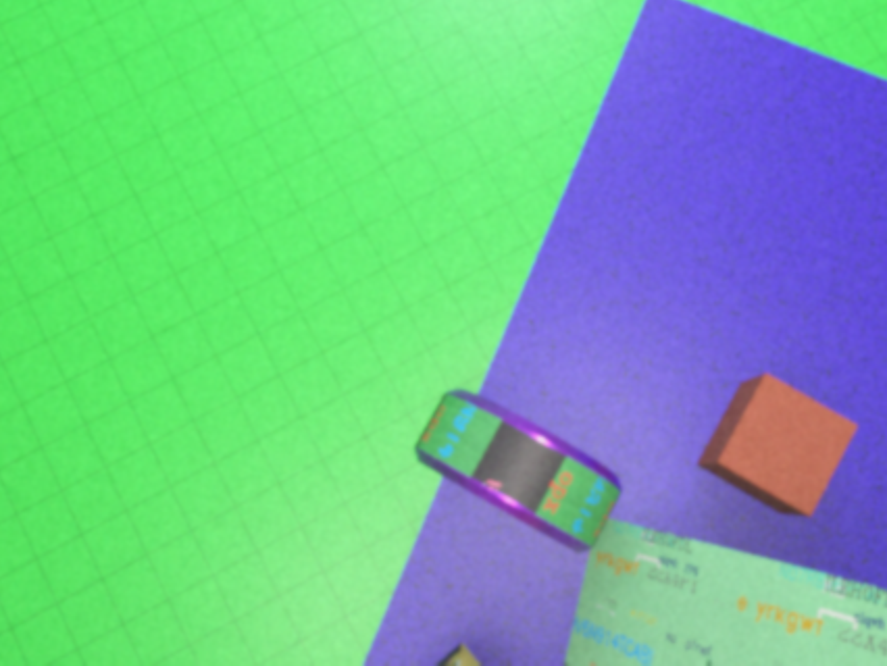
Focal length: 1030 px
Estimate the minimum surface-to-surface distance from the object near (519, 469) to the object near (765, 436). 0.042 m
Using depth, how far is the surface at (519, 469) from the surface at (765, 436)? 0.114 m
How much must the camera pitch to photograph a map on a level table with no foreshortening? 8°
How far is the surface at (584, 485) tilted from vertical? 54°
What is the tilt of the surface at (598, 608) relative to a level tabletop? 63°
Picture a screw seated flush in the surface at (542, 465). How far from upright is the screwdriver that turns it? 9°
